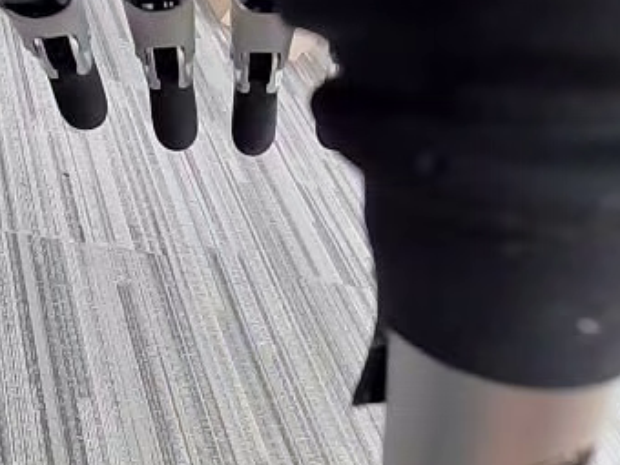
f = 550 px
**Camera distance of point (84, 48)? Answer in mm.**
About 135 mm.

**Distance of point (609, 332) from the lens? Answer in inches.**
About 2.1 in.

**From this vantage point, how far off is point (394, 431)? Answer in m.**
About 0.068 m.

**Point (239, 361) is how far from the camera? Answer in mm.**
About 875 mm.

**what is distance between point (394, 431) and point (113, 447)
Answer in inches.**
About 25.5 in.

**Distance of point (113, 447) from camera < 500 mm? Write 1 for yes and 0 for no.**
0

